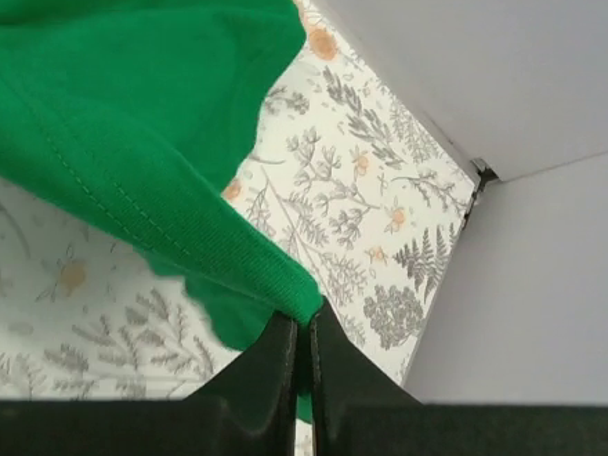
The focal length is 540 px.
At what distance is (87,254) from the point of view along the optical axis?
31.4 cm

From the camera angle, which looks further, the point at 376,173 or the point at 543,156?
the point at 543,156

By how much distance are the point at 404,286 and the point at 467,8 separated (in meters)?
0.23

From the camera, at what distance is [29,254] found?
0.30m

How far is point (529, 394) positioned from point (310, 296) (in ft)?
1.06

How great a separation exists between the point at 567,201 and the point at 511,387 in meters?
0.19

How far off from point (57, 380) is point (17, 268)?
64 millimetres

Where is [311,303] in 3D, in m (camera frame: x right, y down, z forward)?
(0.002, 0.018, 0.131)

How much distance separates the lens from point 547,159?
0.53 m

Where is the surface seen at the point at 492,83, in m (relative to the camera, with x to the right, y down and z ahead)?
(0.170, -0.130, 0.487)

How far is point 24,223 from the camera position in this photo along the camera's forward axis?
29.7cm

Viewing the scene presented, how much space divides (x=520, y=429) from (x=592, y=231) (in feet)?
1.56

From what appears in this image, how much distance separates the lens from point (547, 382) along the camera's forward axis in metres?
0.39

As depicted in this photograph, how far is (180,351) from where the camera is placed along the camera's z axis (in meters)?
0.34

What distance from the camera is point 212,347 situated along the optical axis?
0.35m

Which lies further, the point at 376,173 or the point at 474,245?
the point at 474,245

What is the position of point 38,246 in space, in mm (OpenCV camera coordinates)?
(-147, 10, 299)

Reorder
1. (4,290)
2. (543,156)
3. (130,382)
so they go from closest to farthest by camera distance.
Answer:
1. (4,290)
2. (130,382)
3. (543,156)

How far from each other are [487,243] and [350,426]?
1.742 feet

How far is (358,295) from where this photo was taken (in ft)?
1.41

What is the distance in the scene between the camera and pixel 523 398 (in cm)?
39.3

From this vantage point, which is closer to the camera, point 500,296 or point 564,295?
point 564,295

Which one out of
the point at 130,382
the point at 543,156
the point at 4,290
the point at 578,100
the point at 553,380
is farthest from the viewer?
the point at 543,156
